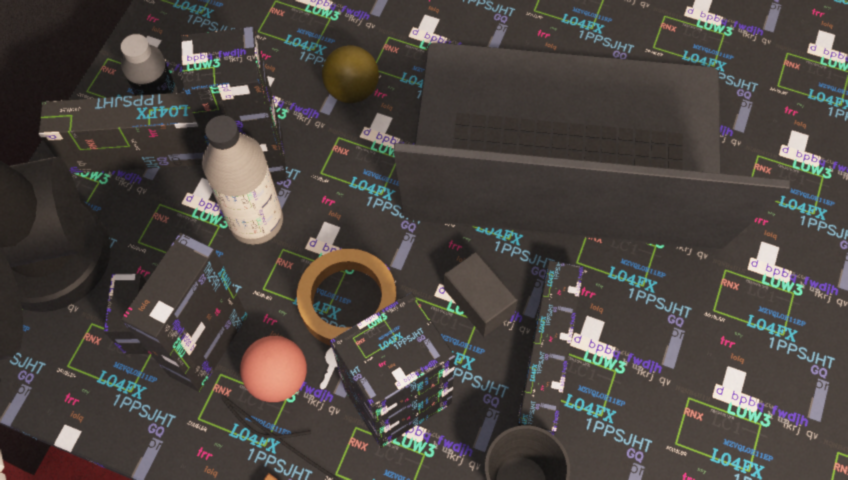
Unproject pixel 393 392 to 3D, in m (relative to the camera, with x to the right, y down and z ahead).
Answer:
(-0.026, 0.132, 0.834)

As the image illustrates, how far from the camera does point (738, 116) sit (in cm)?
113.7

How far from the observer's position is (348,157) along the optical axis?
1.117 meters

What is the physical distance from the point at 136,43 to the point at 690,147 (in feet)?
2.092

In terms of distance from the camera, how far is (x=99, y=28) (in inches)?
57.56

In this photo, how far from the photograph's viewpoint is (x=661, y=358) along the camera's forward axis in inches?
39.87

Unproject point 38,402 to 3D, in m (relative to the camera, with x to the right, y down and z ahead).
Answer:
(-0.400, 0.169, 0.997)

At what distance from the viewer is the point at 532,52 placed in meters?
1.163

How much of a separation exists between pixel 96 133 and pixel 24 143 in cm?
40.8

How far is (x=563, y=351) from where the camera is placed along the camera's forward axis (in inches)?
38.22

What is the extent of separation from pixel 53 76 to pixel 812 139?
1.034 m

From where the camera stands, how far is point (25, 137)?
1.376 metres

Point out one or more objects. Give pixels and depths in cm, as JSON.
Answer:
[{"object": "bottle", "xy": [145, 67], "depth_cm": 107.7}]

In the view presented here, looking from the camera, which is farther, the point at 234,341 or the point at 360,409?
the point at 234,341

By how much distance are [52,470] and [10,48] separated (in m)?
0.839

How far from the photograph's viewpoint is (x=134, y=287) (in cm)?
97.2

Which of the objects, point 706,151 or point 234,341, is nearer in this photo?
point 234,341
